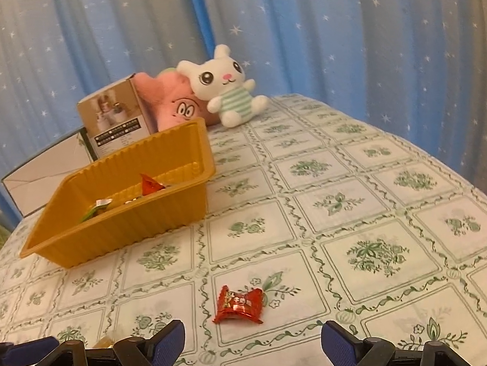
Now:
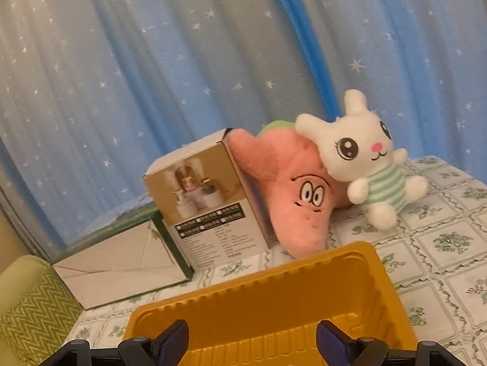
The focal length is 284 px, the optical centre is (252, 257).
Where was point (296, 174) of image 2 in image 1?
[175, 98]
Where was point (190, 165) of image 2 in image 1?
[107, 94]
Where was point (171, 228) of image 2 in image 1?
[92, 139]
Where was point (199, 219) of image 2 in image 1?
[110, 131]
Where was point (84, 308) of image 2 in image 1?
[23, 216]
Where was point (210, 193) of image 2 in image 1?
[119, 112]
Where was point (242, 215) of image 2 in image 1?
[139, 127]
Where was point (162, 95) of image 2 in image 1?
[92, 57]
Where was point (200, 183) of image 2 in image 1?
[113, 106]
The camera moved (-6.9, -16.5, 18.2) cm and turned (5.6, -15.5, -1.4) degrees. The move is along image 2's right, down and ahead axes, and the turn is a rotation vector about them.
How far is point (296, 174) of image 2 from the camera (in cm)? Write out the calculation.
In image 1: (175, 98)
Lens distortion: too large to triangulate
Depth ≈ 38.4 cm
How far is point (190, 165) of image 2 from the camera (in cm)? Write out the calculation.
In image 1: (107, 94)
Lens distortion: too large to triangulate
Depth ≈ 37.0 cm
